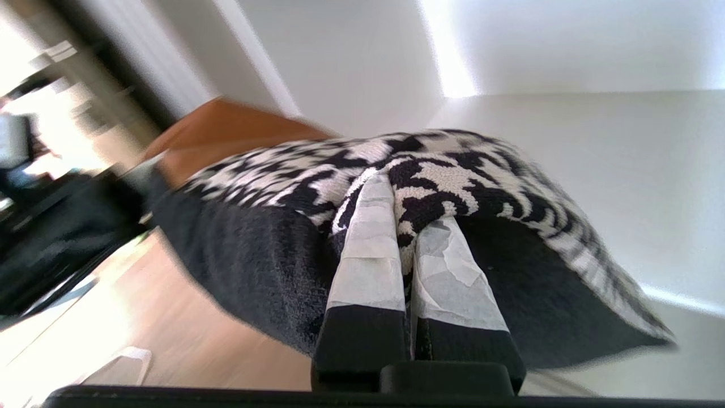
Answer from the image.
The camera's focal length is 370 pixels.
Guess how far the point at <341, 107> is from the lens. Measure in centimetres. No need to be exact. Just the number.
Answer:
72
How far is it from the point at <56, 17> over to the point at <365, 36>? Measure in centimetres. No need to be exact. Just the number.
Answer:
49
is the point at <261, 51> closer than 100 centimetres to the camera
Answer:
Yes.
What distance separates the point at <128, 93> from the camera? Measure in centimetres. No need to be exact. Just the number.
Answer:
59
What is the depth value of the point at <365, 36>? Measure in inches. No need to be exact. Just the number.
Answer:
28
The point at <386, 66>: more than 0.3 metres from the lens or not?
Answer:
Yes.
